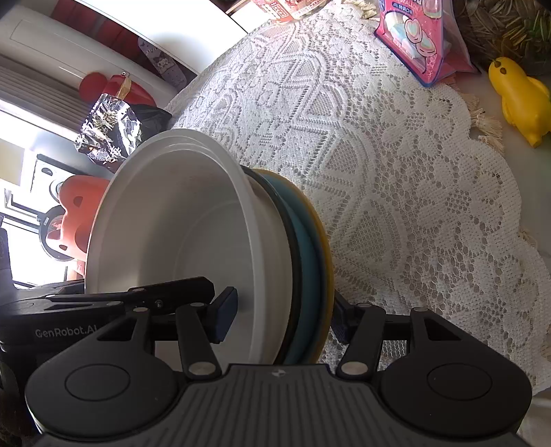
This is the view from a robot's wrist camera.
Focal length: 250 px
Give the depth of the point at (395, 303) relative to the camera. [inches] Leave out the unit.
Answer: 5.6
Give the depth of the point at (142, 386) relative to the camera. [inches] Leave out the unit.
Answer: 1.7
Give the depth of the point at (454, 176) relative to the camera. [inches] Leave out the unit.
Answer: 5.4
Give the depth of the point at (402, 181) relative to the camera. [inches] Leave out the unit.
Answer: 6.4
Give the depth of the point at (226, 135) relative to the camera. [inches] Leave out the unit.
Answer: 12.4
Give the depth of the point at (351, 254) relative to the camera. [inches] Leave out the unit.
Answer: 6.8
